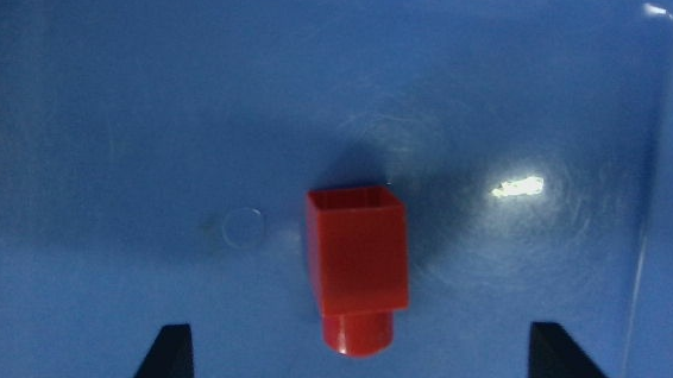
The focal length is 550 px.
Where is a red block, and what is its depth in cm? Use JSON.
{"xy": [356, 225], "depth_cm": 18.7}
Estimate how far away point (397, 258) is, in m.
0.190
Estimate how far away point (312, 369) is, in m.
0.223
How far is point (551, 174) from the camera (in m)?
0.230
